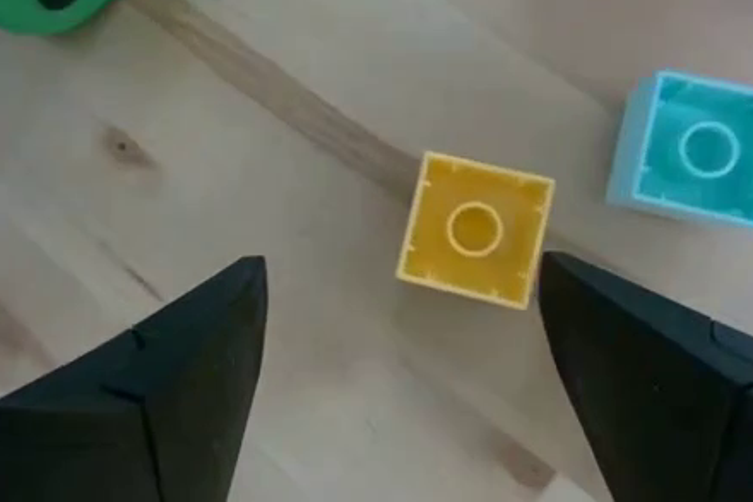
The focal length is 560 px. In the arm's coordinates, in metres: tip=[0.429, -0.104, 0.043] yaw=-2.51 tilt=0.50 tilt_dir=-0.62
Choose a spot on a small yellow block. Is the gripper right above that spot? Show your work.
Small yellow block: pixel (476, 228)
Going straight down, the gripper lands at: (423, 280)
Gap right in the image: about 0.012 m
Gap up in the image: about 0.012 m
Image right, in the arm's axes = (cos(yaw), sin(yaw)) = (cos(-2.51), sin(-2.51)) = (-0.807, -0.590)
Image up, in the arm's axes = (-sin(yaw), cos(yaw)) = (0.590, -0.807)
Move = gap right * image right + gap up * image up = 0.012 * (-0.807, -0.590) + 0.012 * (0.590, -0.807) = (-0.003, -0.017) m
New position = tip + move = (0.429, -0.104) + (-0.003, -0.017) = (0.426, -0.121) m
Distance to move = sqrt((-0.003)^2 + (-0.017)^2) = 0.017 m
Lined up (within 0.02 m)? 0.017 < 0.02, so yes
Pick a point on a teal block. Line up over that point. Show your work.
Teal block: pixel (704, 148)
Going straight down, the gripper lands at: (423, 280)
Gap right in the image: about 0.067 m
Gap up in the image: about 0.031 m
Image right, in the arm's axes = (cos(yaw), sin(yaw)) = (cos(-2.51), sin(-2.51)) = (-0.807, -0.590)
Image up, in the arm's axes = (-sin(yaw), cos(yaw)) = (0.590, -0.807)
Move = gap right * image right + gap up * image up = 0.067 * (-0.807, -0.590) + 0.031 * (0.590, -0.807) = (-0.036, -0.065) m
New position = tip + move = (0.429, -0.104) + (-0.036, -0.065) = (0.393, -0.169) m
Distance to move = sqrt((-0.036)^2 + (-0.065)^2) = 0.074 m
Lined up already (within 0.02 m)? 0.074 >= 0.02, so no
